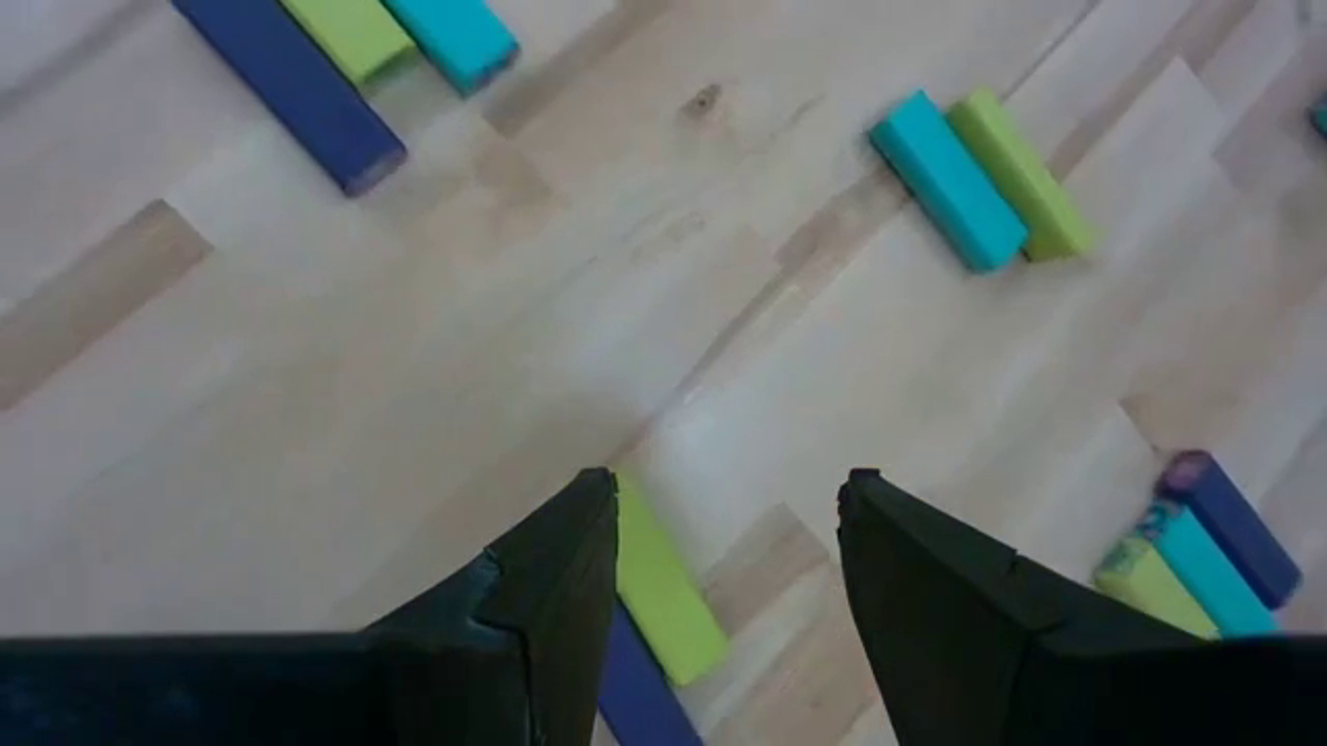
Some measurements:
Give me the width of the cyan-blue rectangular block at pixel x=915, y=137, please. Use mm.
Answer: 26
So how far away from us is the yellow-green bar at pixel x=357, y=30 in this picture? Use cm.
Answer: 21.5
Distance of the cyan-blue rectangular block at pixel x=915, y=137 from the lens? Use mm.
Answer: 260
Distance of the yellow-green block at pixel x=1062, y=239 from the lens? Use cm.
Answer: 26.7
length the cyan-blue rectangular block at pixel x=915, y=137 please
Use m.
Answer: 0.077
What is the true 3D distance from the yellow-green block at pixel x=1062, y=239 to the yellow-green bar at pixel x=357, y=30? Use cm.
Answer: 27.0
